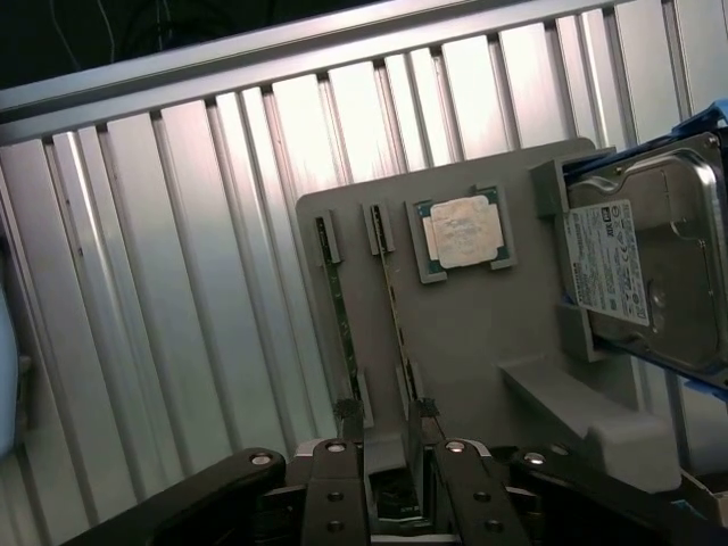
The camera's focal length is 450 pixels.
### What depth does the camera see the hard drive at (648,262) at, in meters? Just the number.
0.202

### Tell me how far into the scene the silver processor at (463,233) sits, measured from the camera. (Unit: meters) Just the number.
0.292

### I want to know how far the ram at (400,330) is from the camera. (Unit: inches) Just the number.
12.0

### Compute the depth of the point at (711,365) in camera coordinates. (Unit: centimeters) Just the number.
17.9

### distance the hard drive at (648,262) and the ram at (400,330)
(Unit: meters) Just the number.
0.153

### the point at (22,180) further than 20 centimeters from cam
Yes.

